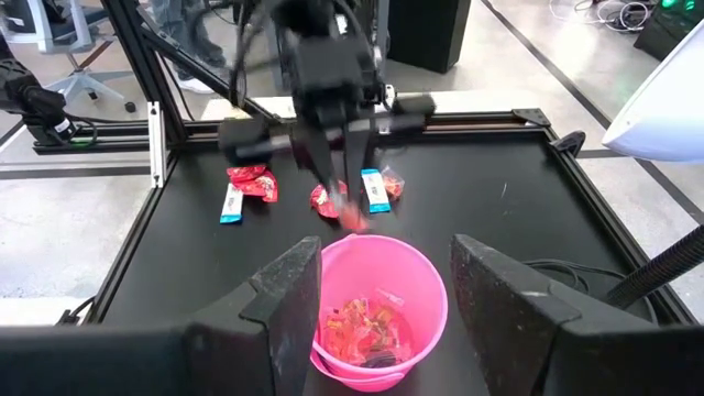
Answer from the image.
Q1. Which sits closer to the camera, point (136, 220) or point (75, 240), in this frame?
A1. Point (136, 220)

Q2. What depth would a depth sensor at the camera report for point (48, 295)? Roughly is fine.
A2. 145 centimetres

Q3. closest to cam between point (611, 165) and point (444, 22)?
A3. Point (611, 165)

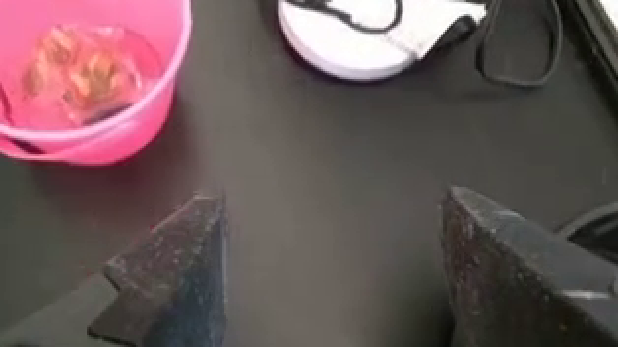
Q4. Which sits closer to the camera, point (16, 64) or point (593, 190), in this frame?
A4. Point (16, 64)

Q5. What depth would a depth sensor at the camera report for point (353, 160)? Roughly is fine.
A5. 46 centimetres

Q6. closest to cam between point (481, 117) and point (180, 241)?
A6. Point (180, 241)

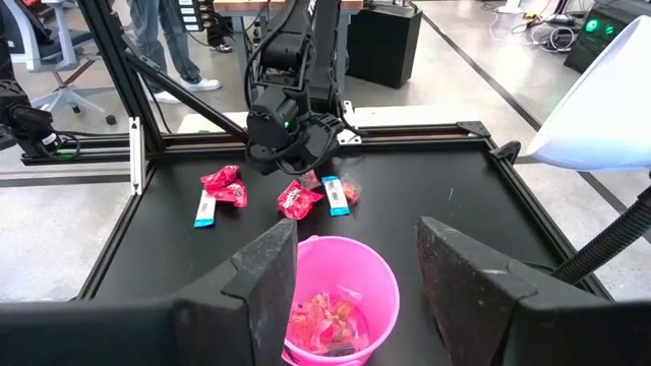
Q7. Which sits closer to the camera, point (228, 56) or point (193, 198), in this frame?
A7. Point (193, 198)

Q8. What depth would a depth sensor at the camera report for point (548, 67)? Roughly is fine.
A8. 305 centimetres

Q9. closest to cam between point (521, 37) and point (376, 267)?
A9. Point (376, 267)

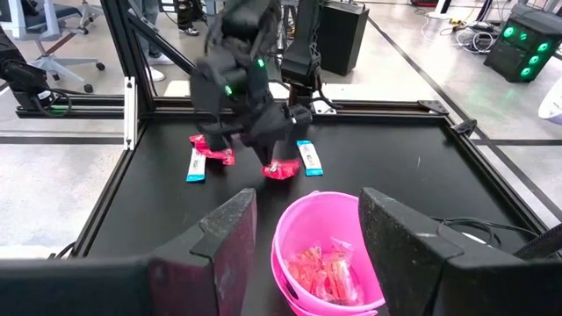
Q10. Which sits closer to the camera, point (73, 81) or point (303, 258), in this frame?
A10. Point (303, 258)

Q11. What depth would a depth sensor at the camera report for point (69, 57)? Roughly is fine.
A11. 251 centimetres

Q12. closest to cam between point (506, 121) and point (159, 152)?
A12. Point (159, 152)

